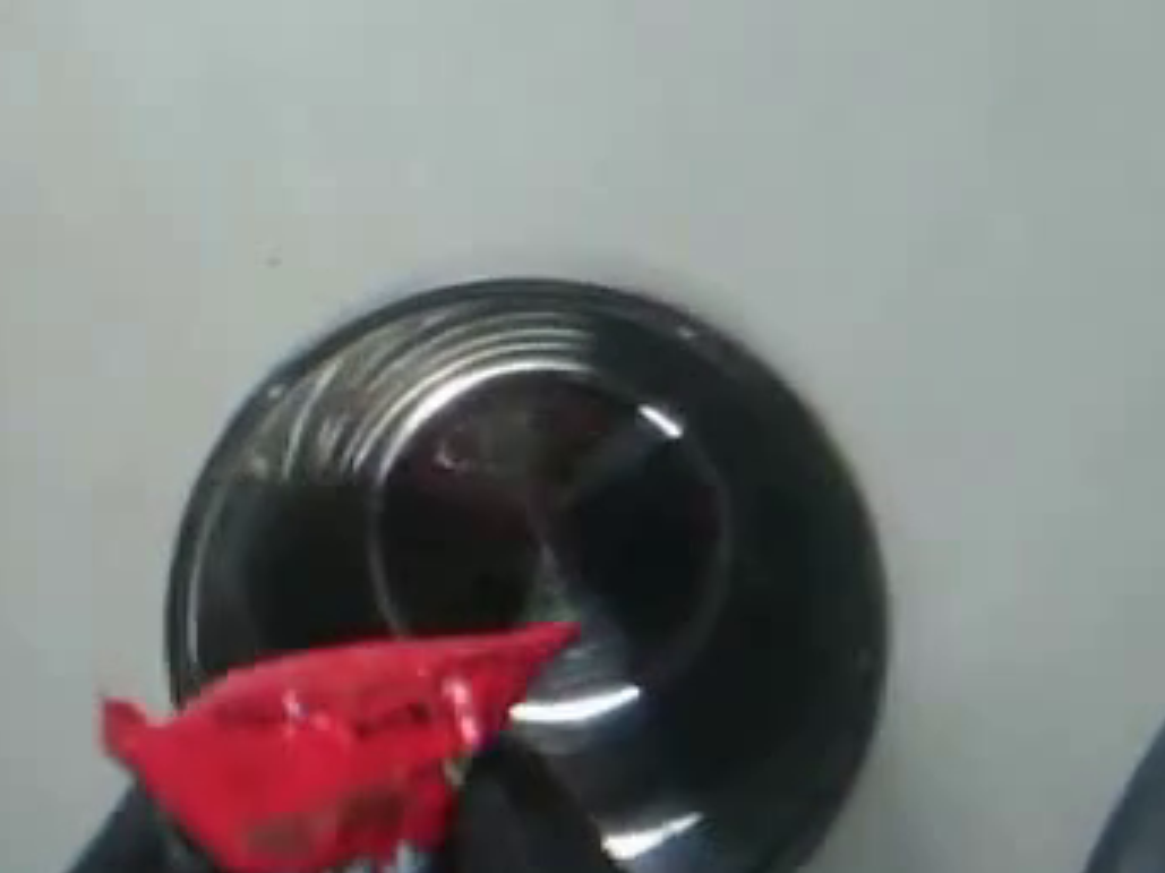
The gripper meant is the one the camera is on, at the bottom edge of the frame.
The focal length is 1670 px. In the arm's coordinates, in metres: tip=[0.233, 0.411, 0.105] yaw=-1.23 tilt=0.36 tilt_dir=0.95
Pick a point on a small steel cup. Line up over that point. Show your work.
Small steel cup: pixel (636, 524)
Where the gripper would land: (353, 860)
Offset right in the picture: about 0.017 m
Offset up in the picture: about 0.012 m
Picture right, in the arm's axes = (cos(yaw), sin(yaw)) = (cos(-1.23), sin(-1.23)) = (0.334, -0.942)
Picture up, in the arm's axes = (-sin(yaw), cos(yaw)) = (0.942, 0.334)
Move = offset right * picture right + offset up * picture up = 0.017 * (0.334, -0.942) + 0.012 * (0.942, 0.334) = (0.017, -0.012) m
Goal = tip + move = (0.233, 0.411) + (0.017, -0.012) = (0.250, 0.399) m
Distance to move = sqrt(0.017^2 + (-0.012)^2) = 0.021 m
Lined up to begin with (within 0.02 m)? 0.021 >= 0.02, so no
